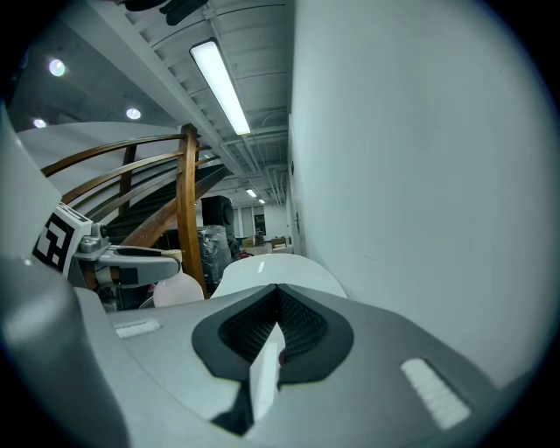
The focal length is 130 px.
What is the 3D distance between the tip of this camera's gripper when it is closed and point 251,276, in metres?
0.632

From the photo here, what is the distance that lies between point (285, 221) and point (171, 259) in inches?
160.56

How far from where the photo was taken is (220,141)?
5.972ft

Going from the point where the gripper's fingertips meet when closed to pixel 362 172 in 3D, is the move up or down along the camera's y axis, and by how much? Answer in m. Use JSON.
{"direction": "up", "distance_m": 0.172}

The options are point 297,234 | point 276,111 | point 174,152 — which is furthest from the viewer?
point 297,234

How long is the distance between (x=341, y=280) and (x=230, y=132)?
231.6cm

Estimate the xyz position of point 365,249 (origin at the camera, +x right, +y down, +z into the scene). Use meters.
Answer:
(0.221, 0.073, 0.304)

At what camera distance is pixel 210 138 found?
1.554 metres

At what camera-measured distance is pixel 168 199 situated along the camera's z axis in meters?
1.285

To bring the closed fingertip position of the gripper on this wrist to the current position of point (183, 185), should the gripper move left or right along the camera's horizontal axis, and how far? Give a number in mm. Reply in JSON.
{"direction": "left", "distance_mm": 978}

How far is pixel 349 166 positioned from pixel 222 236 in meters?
1.916

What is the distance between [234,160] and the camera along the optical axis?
7.714 feet

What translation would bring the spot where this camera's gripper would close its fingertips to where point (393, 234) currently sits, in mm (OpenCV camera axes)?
(221, -29, 98)

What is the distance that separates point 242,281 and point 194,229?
0.986 metres

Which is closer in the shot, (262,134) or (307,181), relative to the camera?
(307,181)

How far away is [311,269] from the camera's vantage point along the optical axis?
2.150 ft

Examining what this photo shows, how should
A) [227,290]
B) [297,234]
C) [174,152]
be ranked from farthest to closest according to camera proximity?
[297,234] > [174,152] > [227,290]

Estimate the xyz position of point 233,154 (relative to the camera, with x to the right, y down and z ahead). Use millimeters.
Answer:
(-888, -1293, 2328)

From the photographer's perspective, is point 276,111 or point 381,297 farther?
point 276,111

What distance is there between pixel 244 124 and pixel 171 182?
1.993m

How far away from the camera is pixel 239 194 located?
362.4cm

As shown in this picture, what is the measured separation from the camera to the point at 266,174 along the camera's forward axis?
295.3cm

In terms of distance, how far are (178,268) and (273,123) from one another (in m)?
2.155

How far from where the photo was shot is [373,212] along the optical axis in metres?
0.264

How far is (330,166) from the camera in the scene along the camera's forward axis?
18.79 inches

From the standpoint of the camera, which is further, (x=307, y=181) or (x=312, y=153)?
(x=307, y=181)

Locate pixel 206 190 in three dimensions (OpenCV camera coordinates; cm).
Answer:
(-106.6, -45.5, 176.9)
